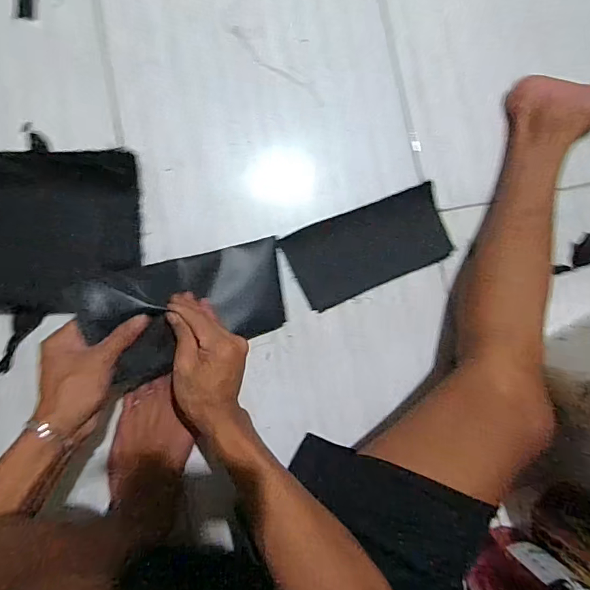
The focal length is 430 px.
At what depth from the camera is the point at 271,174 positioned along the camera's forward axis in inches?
22.58

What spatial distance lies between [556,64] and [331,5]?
14.30 inches

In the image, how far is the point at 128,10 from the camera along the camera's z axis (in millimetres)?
525

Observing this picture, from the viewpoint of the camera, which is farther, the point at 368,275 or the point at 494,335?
the point at 368,275

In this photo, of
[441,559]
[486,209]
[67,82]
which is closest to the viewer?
[441,559]

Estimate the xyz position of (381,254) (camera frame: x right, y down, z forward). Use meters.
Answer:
(0.122, -0.060, 0.591)

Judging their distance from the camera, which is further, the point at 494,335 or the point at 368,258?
the point at 368,258

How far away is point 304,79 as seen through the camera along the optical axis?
0.578m

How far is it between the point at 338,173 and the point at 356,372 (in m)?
0.273

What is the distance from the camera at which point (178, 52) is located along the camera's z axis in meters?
0.539

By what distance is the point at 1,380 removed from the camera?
0.522 metres

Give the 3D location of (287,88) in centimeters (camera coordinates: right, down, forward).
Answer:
(-0.9, -29.6, 57.6)

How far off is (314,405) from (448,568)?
0.712 feet

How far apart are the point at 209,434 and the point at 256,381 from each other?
0.496 ft

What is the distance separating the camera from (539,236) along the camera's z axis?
1.764ft

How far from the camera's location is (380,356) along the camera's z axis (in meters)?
0.592

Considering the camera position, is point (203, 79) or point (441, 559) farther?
point (203, 79)

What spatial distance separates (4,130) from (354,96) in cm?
45.5

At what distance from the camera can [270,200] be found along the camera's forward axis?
0.571 meters

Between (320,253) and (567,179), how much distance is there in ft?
1.366

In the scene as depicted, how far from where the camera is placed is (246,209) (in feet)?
1.866

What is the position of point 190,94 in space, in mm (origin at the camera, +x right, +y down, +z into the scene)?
(-139, -271, 547)

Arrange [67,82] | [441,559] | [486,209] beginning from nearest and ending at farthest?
1. [441,559]
2. [67,82]
3. [486,209]
